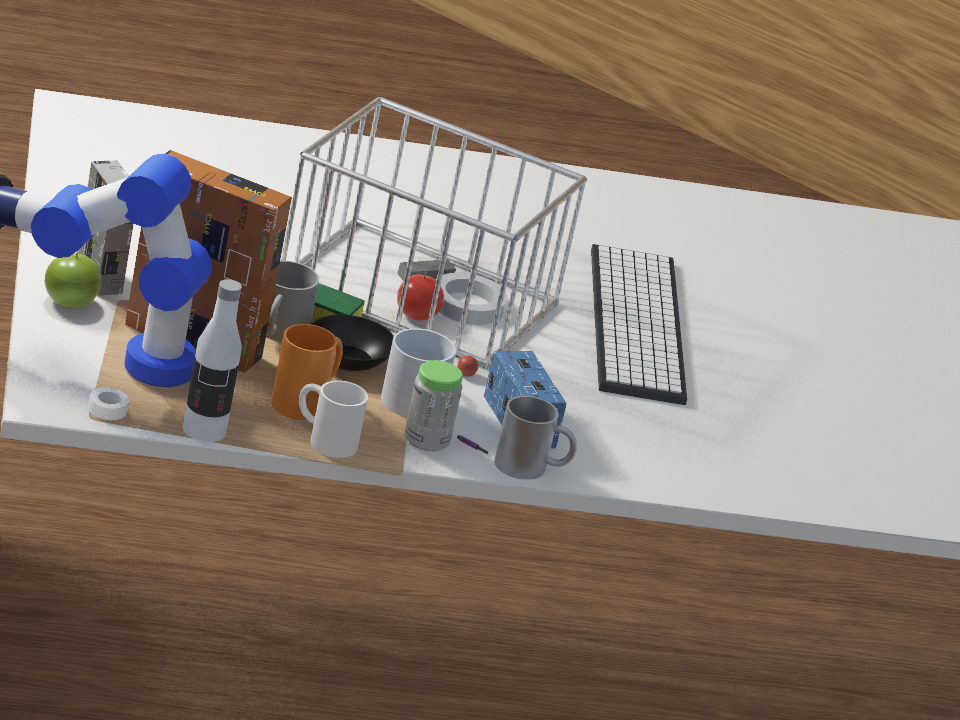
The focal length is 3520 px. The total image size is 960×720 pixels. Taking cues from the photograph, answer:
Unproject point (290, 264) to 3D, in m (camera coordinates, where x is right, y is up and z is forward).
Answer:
(-0.275, 0.138, 5.105)

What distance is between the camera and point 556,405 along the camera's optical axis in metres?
4.926

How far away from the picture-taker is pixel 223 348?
15.531 ft

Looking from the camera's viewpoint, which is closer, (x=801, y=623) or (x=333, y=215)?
(x=333, y=215)

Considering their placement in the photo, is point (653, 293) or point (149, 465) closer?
point (653, 293)

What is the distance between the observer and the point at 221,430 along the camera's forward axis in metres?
4.805

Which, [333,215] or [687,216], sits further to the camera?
[687,216]

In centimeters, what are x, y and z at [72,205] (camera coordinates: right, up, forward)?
(-55.4, 21.0, 479.2)

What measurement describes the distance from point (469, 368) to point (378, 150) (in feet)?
2.302

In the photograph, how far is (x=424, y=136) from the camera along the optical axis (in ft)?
25.006

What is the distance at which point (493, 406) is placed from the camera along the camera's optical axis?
5.020 metres

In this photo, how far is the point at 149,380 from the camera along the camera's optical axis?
489.6 cm

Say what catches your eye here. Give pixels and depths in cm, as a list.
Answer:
- ball [468,365]: 507.4 cm
- keyboard [637,325]: 529.0 cm

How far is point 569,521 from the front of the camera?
251.29 inches

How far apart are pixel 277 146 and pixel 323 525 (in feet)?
2.876

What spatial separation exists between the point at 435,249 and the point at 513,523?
3.513 ft

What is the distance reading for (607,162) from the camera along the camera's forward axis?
302.53 inches

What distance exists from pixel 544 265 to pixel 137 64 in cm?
265.2
